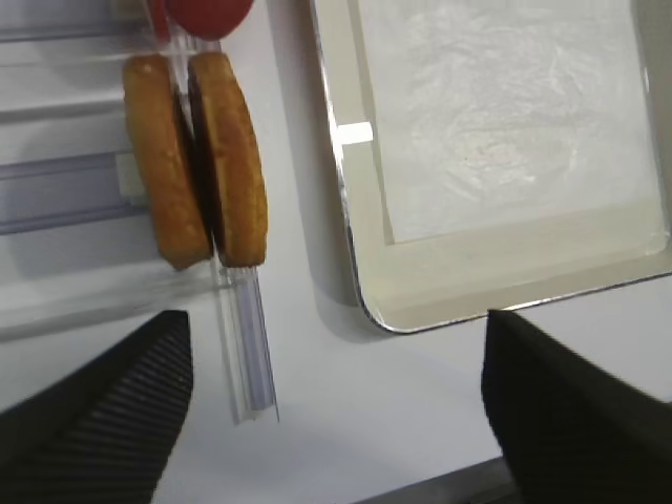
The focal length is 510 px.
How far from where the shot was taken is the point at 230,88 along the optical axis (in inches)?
8.19

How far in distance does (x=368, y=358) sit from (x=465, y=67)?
0.196 meters

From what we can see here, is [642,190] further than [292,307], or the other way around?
[642,190]

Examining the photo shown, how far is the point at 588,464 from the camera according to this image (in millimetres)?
76

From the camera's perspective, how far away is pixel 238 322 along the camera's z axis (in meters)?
0.299

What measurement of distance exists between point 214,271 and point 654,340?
0.308 metres

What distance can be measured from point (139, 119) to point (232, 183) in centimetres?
4.2

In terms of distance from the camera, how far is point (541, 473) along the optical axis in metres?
0.093

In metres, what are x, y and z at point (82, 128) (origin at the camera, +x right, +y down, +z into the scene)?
(-0.138, -0.054, 0.282)

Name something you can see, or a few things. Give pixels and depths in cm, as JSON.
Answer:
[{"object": "bun halves", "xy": [240, 168], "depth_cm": 19.9}]

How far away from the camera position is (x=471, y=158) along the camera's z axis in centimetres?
33.5

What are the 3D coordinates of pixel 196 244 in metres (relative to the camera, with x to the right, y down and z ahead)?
(-0.058, 0.006, 0.211)

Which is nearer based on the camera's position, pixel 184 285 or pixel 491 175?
pixel 184 285

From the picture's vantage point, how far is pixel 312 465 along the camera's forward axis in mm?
308

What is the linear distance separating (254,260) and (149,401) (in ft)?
0.438

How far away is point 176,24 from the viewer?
29.3 cm

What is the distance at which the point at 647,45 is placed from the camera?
1.196 feet

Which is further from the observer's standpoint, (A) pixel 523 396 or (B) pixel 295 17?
(B) pixel 295 17
